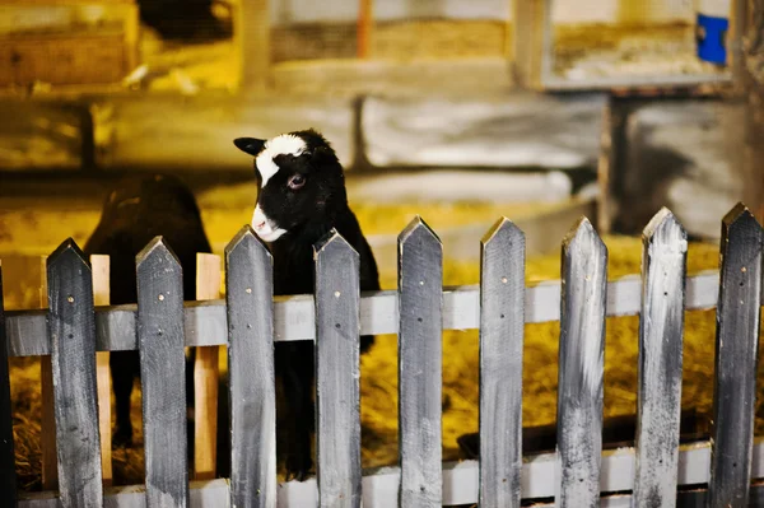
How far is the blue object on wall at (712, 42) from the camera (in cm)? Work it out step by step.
Opposite edges: (713, 16), (709, 63)
Actual size ≈ 36.2 cm
Size in pixels = √((713 - 709)² + (63 - 16)²) = 47 px
Focal length ≈ 1000 px
Depth = focal length × actual size / size in pixels = 1000 × 36.2 / 47 = 770.2 cm
